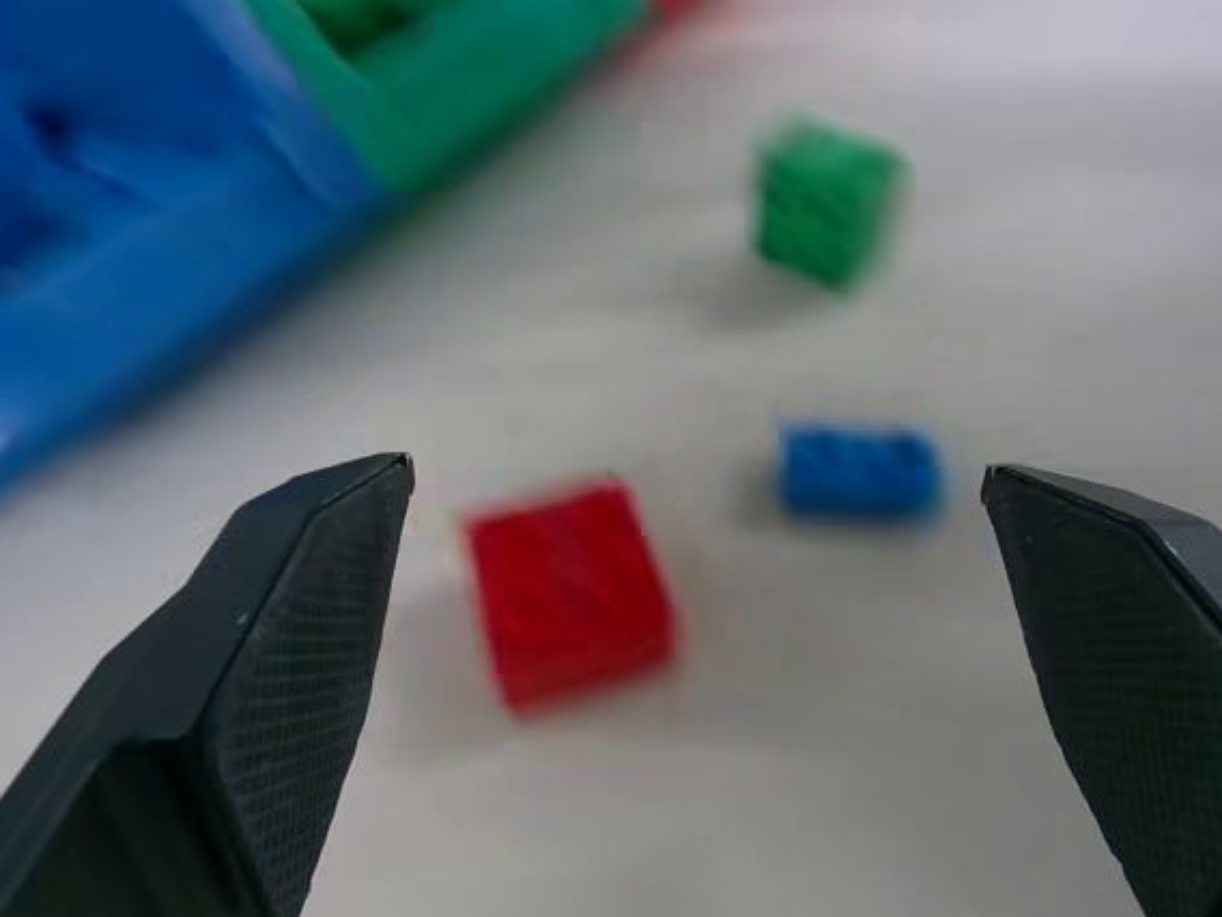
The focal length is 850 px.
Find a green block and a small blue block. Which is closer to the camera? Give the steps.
Green block: at (829, 186), depth ≈ 20.6 cm
Small blue block: at (859, 474), depth ≈ 17.0 cm
Depths: 17.0 < 20.6
Answer: small blue block
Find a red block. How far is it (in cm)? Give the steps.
Location: (577, 614)
Edge pixels: (544, 501), (596, 686)
Span in pixels = √((596 − 544)² + (686 − 501)²) = 192 px
Real span ≈ 3.5 cm
Distance = focal length × real span / span in pixels = 850 × 3.5 / 192 = 15.5 cm
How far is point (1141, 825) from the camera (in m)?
0.071
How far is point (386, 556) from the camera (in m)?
0.093
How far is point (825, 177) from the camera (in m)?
0.205
